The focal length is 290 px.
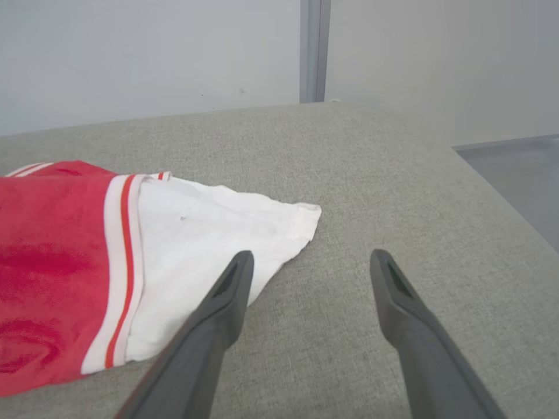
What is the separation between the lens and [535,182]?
692 millimetres

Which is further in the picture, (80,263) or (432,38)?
(432,38)

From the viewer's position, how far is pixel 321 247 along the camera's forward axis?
0.19 meters

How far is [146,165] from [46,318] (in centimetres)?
14.5

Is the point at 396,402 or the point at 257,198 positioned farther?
the point at 257,198

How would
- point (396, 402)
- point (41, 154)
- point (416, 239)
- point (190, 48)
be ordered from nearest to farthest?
point (396, 402) → point (416, 239) → point (41, 154) → point (190, 48)

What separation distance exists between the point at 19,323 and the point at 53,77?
1.332ft

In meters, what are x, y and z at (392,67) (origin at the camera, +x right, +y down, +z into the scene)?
(0.213, -0.269, 0.521)

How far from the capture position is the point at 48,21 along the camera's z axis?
0.36 meters

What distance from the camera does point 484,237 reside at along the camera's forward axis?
7.67 inches

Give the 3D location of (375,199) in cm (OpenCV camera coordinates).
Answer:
(7.6, -0.7, 22.1)

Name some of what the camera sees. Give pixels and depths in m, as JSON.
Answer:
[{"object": "pale wall", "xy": [108, 58], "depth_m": 0.407}]

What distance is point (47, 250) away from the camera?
14.6 cm

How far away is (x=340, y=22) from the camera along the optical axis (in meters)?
0.45

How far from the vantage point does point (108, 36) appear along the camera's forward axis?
0.39m

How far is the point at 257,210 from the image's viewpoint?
0.660 feet

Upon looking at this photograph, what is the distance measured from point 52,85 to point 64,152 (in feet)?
0.71

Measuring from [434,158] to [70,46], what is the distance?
0.47 metres
